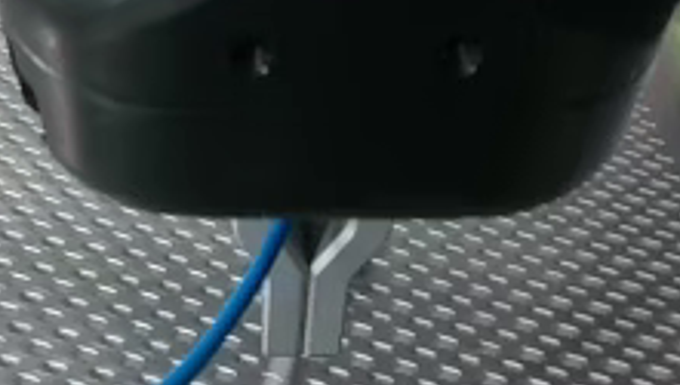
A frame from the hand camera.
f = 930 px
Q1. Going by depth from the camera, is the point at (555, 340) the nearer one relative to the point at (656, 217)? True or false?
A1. true

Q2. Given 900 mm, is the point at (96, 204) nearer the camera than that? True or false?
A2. true

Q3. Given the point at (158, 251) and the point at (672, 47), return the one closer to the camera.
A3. point at (158, 251)

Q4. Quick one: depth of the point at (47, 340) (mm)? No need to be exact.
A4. 386

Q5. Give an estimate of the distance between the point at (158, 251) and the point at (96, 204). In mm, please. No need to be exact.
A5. 46

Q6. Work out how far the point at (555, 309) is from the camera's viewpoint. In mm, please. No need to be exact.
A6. 469

